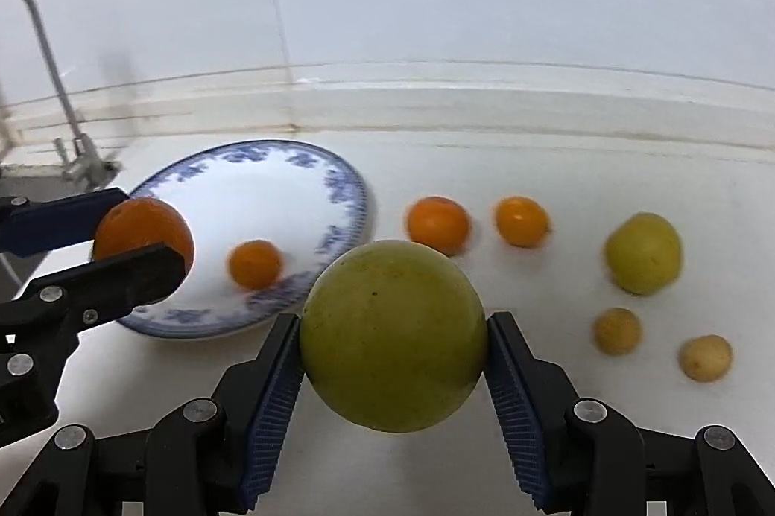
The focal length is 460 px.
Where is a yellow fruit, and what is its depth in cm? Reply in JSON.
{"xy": [645, 253], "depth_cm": 22.2}
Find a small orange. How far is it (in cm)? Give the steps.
Pixel: (438, 223)
Edges: (408, 211), (469, 235)
Size in pixels = √((469 - 408)² + (235 - 211)²) = 66 px
True size ≈ 3.9 cm
Distance from the camera = focal length · true size / size in pixels = 460 · 3.9 / 66 = 27.2 cm
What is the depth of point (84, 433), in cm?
6.3
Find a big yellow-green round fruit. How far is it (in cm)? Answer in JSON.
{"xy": [393, 324], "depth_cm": 9.7}
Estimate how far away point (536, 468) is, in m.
0.068
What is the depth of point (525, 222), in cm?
27.3
